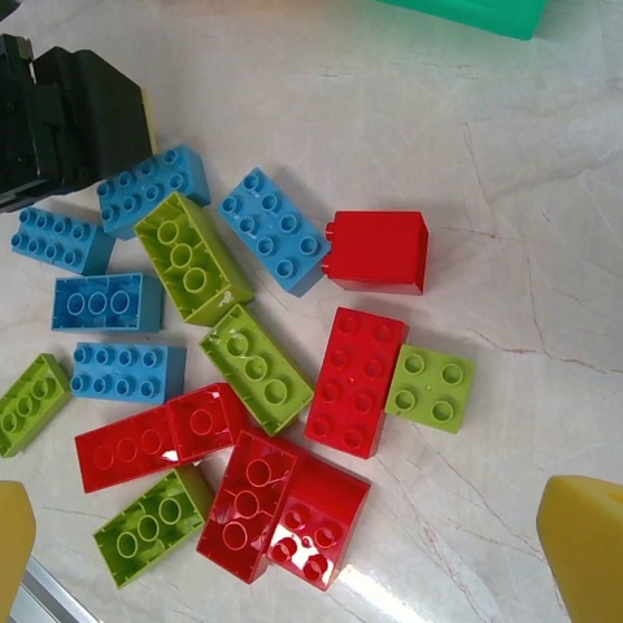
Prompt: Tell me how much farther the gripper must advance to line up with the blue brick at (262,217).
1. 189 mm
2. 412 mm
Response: 1.

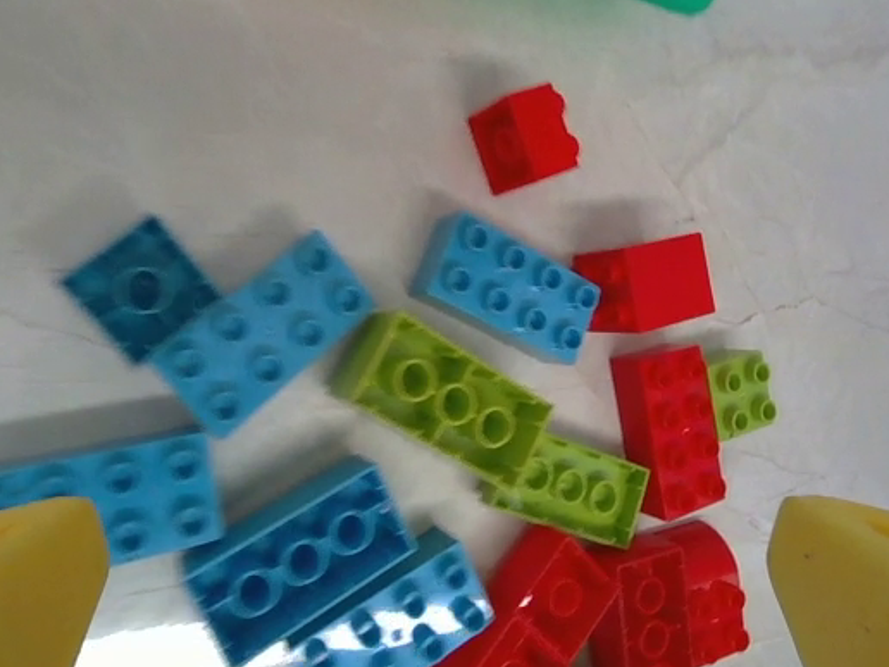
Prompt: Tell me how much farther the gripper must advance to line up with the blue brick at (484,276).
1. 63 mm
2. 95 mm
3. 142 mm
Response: 3.

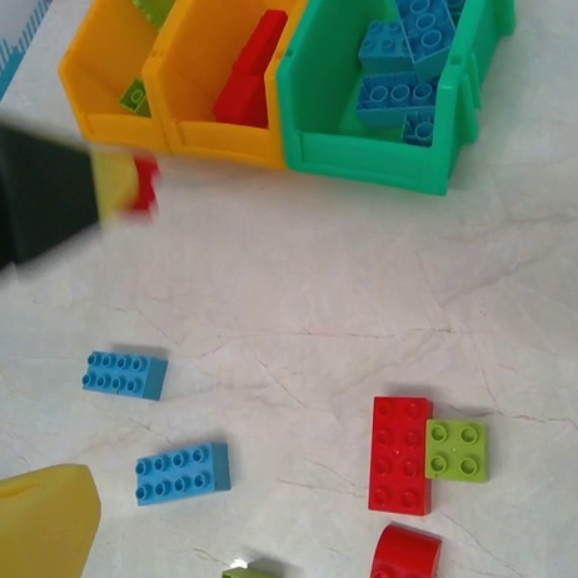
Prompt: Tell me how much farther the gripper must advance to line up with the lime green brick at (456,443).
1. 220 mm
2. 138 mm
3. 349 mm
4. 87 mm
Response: 2.

